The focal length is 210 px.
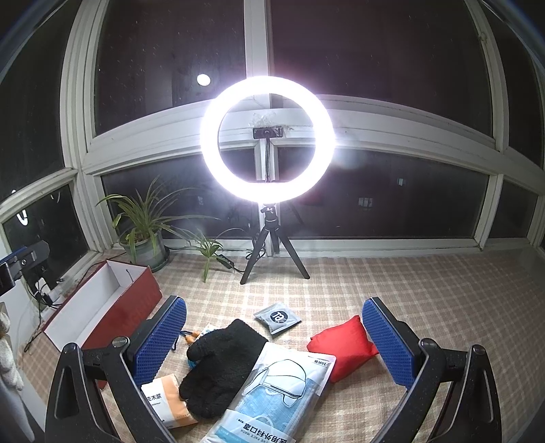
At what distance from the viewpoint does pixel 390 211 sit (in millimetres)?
598

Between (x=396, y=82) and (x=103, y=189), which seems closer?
(x=396, y=82)

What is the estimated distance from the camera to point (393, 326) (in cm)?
7.5

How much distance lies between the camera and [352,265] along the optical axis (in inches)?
22.80

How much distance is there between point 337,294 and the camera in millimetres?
485

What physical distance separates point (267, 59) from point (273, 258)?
22.08 inches

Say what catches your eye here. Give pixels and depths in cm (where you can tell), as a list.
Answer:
- mask pack [283, 388]: 26.0 cm
- glowing ring light [267, 143]
- grey sachet [278, 319]: 42.5 cm
- red pouch [344, 351]: 30.1 cm
- black glove [221, 368]: 30.4 cm

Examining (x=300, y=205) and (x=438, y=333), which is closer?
(x=438, y=333)

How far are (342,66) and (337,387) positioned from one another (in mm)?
720

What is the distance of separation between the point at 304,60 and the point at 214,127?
318 millimetres

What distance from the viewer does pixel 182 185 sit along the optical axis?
2.002ft

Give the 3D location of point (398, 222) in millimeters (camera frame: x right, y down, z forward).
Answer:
(418, -50, 613)

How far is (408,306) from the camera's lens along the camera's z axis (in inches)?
16.43

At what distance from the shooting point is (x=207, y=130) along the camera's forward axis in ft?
1.19

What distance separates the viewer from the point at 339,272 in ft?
1.83

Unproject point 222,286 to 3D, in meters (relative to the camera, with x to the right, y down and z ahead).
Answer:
(-0.130, 0.129, 0.533)

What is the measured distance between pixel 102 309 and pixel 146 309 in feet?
0.60

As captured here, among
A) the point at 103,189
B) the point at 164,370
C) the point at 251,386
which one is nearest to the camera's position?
the point at 251,386
